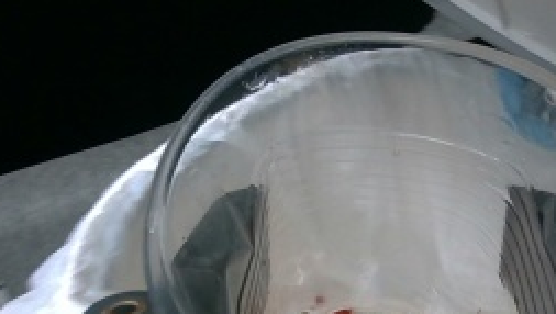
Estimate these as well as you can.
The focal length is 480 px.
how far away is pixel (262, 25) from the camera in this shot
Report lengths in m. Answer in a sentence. The depth is 1.148 meters.
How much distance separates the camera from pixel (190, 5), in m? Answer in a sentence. It's 1.074 meters away.
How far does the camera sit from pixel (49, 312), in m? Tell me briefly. About 0.154 meters.
